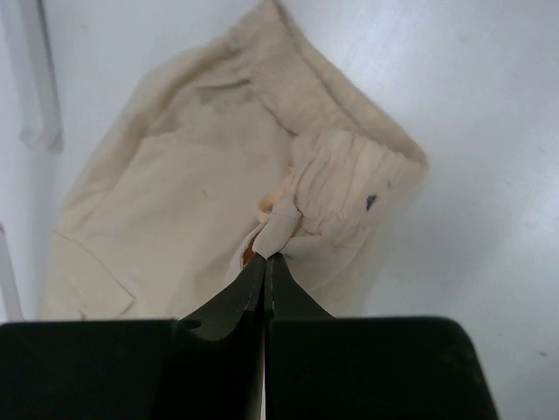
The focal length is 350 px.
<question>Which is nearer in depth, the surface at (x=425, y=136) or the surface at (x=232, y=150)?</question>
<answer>the surface at (x=425, y=136)</answer>
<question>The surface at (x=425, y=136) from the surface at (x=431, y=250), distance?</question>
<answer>8.7 centimetres</answer>
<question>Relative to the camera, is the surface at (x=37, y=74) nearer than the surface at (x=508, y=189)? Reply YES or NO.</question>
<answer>NO</answer>
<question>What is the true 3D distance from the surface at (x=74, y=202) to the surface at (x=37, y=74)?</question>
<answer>13.1 centimetres</answer>
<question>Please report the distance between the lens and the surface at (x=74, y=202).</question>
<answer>37.0 centimetres</answer>
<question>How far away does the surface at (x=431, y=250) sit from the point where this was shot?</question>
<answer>26.7 centimetres</answer>
